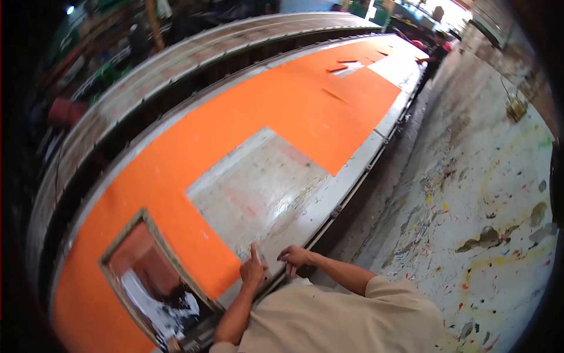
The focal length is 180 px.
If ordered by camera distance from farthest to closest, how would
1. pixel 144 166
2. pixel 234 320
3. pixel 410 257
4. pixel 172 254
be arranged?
1. pixel 144 166
2. pixel 410 257
3. pixel 172 254
4. pixel 234 320

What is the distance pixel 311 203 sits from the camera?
807 mm

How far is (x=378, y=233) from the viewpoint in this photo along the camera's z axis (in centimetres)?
128.0

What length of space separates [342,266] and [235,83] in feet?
3.892

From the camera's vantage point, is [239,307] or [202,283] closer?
[239,307]

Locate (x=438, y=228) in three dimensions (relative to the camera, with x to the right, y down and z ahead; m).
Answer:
(0.697, 0.220, 0.600)

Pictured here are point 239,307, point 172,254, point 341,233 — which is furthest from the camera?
point 341,233

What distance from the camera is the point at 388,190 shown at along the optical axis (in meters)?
1.643

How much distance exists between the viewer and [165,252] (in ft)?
1.812

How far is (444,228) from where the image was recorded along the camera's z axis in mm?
558

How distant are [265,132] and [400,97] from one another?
123.7 centimetres

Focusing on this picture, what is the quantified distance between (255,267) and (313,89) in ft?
3.328

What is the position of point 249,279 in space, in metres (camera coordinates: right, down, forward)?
(-0.132, 0.332, 0.540)

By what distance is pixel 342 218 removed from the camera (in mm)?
1723

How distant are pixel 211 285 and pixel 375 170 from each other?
6.587 ft

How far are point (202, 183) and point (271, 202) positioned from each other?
0.346 m

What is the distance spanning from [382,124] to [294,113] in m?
0.616

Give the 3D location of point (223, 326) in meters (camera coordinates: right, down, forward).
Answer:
(-0.172, 0.386, 0.340)

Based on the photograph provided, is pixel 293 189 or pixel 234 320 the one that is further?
pixel 293 189

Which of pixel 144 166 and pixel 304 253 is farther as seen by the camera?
pixel 144 166

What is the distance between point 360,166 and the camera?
36.20 inches

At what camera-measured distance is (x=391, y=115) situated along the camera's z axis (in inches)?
45.06

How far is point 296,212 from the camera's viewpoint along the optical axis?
30.69 inches
